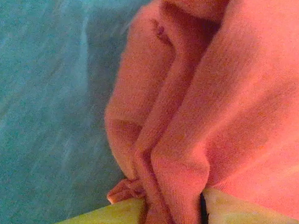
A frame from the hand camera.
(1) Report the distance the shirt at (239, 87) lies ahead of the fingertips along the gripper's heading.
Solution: 0.6 centimeters
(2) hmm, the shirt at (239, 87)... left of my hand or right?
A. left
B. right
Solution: B
